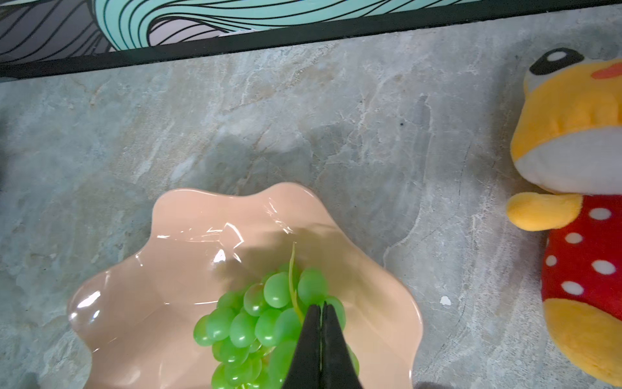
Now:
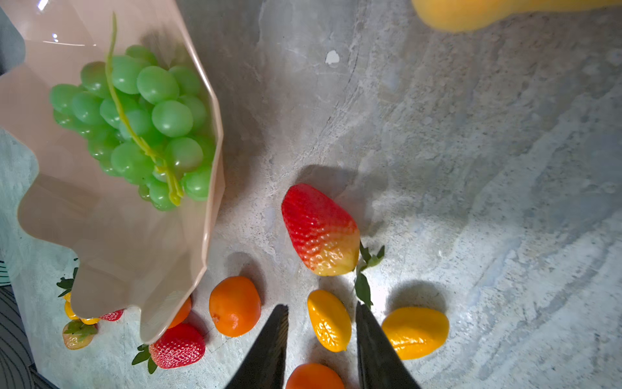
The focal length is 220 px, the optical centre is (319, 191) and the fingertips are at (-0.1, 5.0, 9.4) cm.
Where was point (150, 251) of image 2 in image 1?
out of view
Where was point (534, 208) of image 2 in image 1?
out of view
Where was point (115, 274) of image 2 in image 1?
out of view
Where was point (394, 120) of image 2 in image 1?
[495, 357]
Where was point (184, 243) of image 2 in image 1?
out of view
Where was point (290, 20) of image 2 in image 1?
[411, 265]
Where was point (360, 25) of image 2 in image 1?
[466, 286]
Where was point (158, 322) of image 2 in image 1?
out of view
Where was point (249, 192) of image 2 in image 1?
out of view
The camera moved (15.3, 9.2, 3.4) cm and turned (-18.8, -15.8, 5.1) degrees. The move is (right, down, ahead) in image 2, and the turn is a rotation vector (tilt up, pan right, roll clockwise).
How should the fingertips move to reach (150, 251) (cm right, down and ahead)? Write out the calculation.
Same point in image 1: out of view, so can't triangulate
Depth by eye ≈ 19.0 cm
Right of the camera ≈ -14.8 cm
Down from the camera ≈ 4.9 cm
From the fingertips = (right, down, depth) - fingertips = (-14.8, 4.9, 19.0) - (-0.1, 5.0, 9.4) = (-14.7, -0.1, 9.6) cm
Between the fingers? no
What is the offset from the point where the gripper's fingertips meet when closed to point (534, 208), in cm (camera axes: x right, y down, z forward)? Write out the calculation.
Same point in image 1: out of view, so can't triangulate
Depth by eye ≈ 10.5 cm
Right of the camera = (x - centre x) × depth / focal length = (534 - 319) × 10.5 / 220 = 10.3 cm
Down from the camera = (y - centre y) × depth / focal length = (208 - 191) × 10.5 / 220 = 0.8 cm
From the fingertips = (right, down, depth) - fingertips = (10.3, 0.8, 10.5) - (-0.1, 5.0, 9.4) = (10.4, -4.2, 1.1) cm
Between the fingers? no
